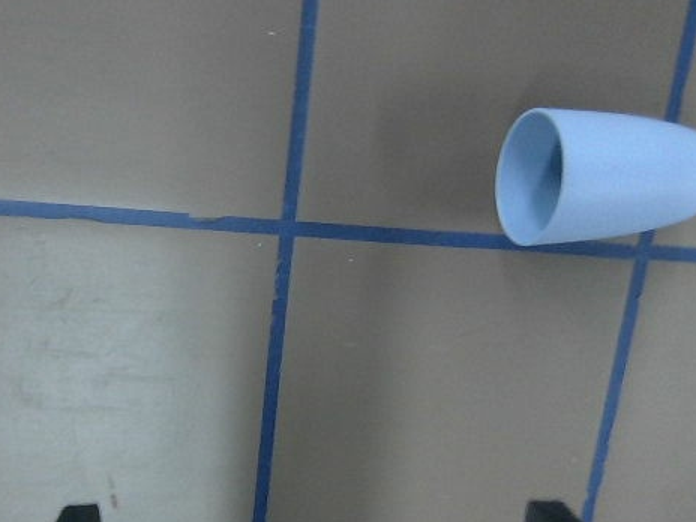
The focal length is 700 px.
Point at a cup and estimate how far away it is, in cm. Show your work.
Position in the image: (581, 174)
Edge pixels: (607, 113), (607, 237)
Apparent size = 237 - 113 = 124 px
Real size: about 7.2 cm
Distance = focal length * real size / apparent size = 700 * 7.2 / 124 = 40.6 cm
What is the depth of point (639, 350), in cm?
49.8
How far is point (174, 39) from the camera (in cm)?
41.5
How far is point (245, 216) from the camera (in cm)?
44.0
